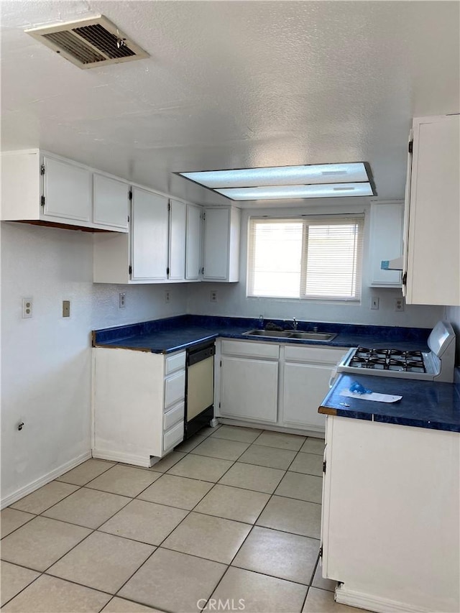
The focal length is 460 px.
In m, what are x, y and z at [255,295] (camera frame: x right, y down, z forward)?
(0.27, -0.12, 4.94)

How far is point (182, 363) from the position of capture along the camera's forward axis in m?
3.76

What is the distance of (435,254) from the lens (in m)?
2.02

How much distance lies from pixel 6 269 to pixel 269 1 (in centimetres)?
224

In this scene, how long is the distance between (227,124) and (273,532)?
2197 mm

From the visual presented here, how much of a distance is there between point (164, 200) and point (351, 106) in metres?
2.38

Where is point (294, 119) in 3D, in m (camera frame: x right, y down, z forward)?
(0.29, -0.83, 2.05)

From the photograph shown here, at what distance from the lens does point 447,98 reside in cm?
176

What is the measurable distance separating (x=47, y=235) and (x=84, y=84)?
160 centimetres

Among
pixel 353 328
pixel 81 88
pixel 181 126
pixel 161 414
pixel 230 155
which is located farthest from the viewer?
pixel 353 328

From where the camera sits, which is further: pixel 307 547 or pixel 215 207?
pixel 215 207

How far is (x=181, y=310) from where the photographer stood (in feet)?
16.7

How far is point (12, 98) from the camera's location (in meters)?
1.85

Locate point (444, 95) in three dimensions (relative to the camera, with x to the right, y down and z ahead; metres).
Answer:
(0.81, -0.79, 1.73)

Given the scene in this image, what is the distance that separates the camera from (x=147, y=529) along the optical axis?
2.63 metres

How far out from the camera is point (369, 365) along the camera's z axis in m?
2.98

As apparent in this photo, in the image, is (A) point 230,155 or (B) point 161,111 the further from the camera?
(A) point 230,155

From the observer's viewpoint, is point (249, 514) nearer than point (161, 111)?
No

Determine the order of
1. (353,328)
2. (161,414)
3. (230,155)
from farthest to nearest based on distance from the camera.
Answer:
(353,328) → (161,414) → (230,155)

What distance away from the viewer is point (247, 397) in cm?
434

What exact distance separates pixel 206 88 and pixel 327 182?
1843 mm

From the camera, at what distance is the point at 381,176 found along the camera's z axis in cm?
311

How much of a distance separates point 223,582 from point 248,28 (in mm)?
2270
